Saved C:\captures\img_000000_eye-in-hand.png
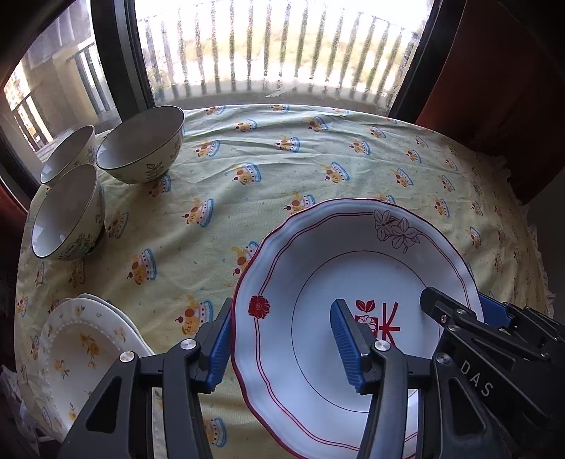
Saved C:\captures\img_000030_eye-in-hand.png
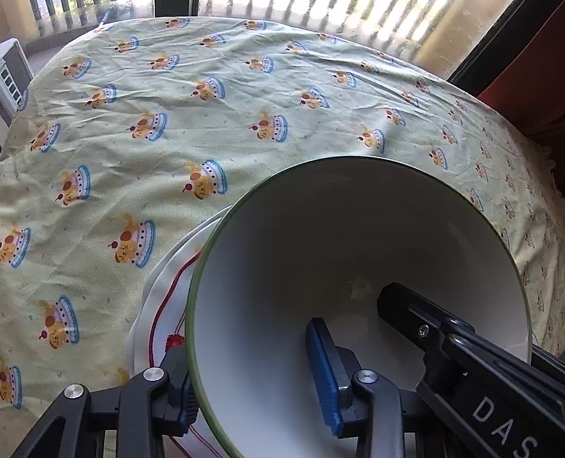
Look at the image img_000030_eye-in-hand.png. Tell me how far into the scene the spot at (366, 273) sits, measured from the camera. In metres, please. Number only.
0.139
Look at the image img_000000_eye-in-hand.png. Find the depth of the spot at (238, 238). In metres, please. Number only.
0.220
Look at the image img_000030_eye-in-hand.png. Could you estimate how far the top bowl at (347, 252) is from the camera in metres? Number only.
0.137
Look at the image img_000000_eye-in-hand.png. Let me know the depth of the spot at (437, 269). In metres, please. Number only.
0.129
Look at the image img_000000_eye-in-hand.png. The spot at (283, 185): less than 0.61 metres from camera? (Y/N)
Y
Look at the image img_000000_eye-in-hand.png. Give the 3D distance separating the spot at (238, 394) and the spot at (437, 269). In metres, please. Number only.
0.191
